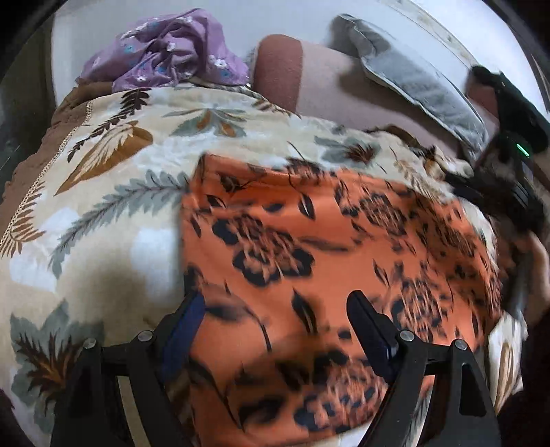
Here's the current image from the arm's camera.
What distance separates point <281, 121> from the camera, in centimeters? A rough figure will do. 36 cm
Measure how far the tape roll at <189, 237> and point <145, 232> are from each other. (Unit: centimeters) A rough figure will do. tape roll not found
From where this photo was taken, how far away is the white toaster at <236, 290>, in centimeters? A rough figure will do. not found
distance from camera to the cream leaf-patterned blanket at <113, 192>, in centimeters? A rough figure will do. 19 cm
